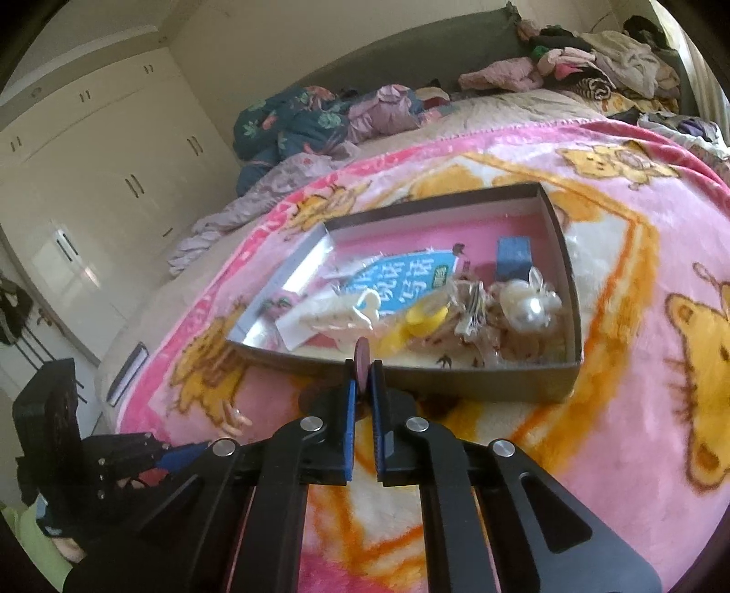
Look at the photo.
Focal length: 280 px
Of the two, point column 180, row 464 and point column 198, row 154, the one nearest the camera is point column 180, row 464.
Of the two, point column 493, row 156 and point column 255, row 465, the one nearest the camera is point column 255, row 465.
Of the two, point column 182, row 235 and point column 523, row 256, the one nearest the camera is point column 523, row 256.
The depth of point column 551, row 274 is 19.2 cm.
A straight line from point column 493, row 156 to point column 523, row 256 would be 36.0 cm long.
